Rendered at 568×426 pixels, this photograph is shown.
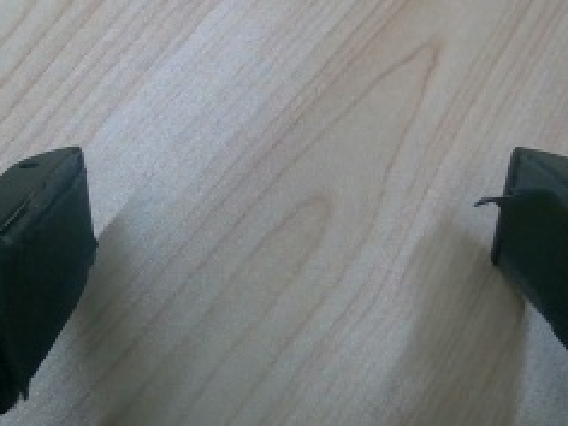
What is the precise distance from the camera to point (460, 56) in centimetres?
12.3

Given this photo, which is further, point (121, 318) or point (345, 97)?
point (345, 97)

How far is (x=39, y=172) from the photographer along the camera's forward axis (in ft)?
0.26

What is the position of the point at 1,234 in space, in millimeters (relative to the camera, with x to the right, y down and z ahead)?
(-36, 3, 64)

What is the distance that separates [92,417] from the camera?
3.55 inches

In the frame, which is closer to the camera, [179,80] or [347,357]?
[347,357]

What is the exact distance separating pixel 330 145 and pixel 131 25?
0.186 feet

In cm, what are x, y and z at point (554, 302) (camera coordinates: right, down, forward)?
(4.0, 1.3, 8.0)

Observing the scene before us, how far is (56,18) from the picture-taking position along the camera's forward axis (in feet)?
0.40

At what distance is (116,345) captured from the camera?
0.10 meters

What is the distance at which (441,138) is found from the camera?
0.12 metres

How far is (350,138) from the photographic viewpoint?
113mm

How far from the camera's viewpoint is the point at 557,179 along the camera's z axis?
79 mm

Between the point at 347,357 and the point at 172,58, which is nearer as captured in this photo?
the point at 347,357

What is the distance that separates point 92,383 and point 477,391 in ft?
0.22

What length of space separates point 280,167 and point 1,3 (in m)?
0.08

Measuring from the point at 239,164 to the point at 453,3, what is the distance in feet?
0.23

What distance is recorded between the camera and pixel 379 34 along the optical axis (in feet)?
0.41

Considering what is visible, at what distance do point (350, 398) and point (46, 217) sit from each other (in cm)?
5.9

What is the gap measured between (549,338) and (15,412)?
0.10 metres

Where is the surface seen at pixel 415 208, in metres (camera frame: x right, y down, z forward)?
(0.027, -0.001, 0.108)
